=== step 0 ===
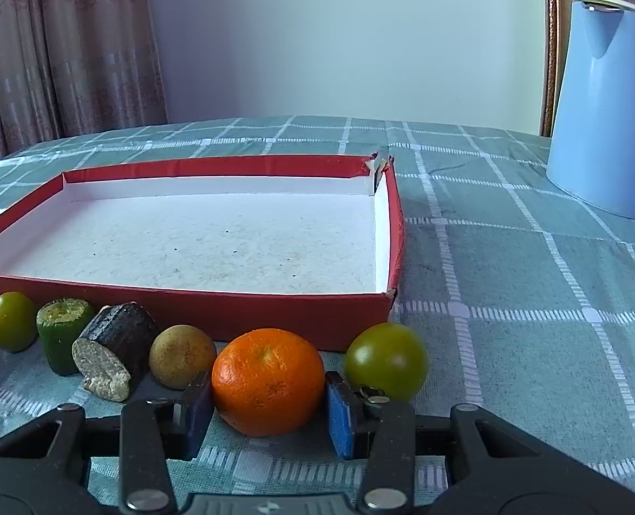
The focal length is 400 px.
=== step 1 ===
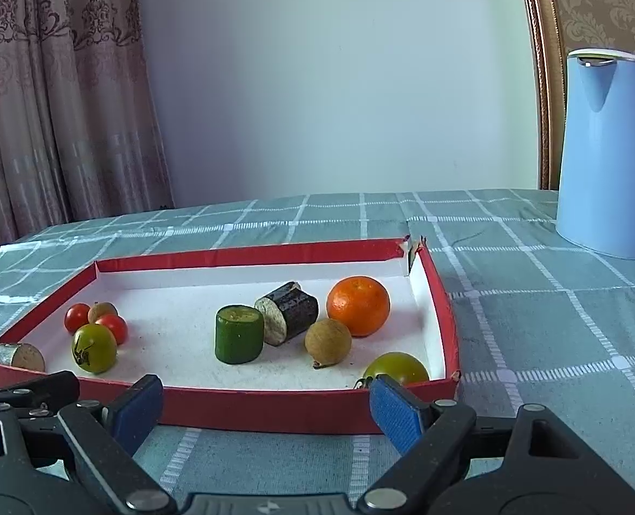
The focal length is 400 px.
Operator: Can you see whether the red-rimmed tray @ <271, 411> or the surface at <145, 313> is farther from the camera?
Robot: The surface at <145, 313>.
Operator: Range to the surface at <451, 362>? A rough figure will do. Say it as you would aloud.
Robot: One hundred ninety-seven millimetres.
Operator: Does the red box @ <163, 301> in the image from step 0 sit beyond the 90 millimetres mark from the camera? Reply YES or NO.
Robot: YES.
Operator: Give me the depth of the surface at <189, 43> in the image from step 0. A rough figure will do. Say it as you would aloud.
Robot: One thousand one hundred eighty-eight millimetres.
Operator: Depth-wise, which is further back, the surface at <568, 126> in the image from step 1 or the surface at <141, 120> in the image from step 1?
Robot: The surface at <141, 120> in the image from step 1.
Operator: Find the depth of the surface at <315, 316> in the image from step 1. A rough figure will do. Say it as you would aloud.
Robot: Two hundred eighty-four millimetres.
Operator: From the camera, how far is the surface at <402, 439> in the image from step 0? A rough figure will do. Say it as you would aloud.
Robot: Seventy-six millimetres.
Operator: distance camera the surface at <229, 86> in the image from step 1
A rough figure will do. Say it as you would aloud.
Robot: One thousand two hundred ten millimetres.
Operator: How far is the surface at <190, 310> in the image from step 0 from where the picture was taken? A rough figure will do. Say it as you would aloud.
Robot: One hundred eighty millimetres.
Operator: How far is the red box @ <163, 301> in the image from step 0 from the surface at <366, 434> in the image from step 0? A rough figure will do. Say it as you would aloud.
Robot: One hundred twenty-five millimetres.
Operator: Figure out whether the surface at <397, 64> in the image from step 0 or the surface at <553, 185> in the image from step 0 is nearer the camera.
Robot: The surface at <553, 185> in the image from step 0.
